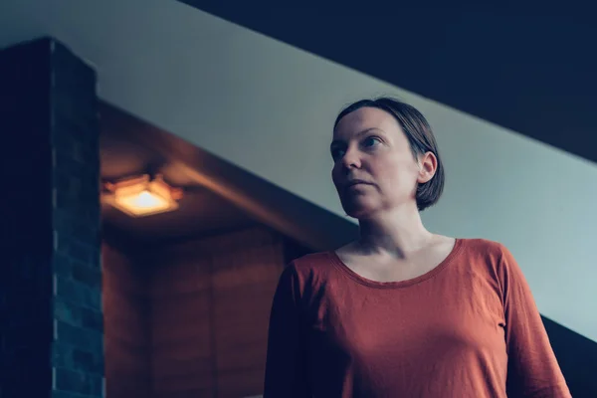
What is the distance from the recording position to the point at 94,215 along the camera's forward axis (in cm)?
323

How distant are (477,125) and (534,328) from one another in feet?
6.34

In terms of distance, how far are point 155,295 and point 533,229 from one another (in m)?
3.68

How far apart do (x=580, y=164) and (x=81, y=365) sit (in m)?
1.86

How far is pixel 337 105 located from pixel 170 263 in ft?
10.0

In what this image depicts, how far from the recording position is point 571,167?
261 cm

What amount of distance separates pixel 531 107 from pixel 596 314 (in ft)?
2.35

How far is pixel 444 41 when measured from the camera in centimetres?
223

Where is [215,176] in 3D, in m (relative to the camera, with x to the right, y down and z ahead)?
(-0.38, -0.10, 3.68)

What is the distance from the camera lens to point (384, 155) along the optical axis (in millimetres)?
1026

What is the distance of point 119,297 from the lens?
17.9 feet

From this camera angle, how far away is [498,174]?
2787 mm

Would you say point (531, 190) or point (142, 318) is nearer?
point (531, 190)

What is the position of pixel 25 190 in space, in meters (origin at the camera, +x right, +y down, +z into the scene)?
(-1.04, -0.03, 3.06)

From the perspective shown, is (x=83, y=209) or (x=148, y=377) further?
(x=148, y=377)

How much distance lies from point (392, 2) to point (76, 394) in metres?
1.72

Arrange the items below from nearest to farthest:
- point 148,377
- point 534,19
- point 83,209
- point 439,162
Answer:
point 439,162, point 534,19, point 83,209, point 148,377

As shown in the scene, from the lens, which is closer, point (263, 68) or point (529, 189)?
point (529, 189)

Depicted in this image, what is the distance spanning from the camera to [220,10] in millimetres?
2594

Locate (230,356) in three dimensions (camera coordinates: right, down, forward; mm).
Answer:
(-457, 1058, 5375)

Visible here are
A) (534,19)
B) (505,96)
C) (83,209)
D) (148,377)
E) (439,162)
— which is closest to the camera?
(439,162)

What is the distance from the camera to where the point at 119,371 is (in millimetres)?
5289

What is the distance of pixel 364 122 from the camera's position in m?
1.04
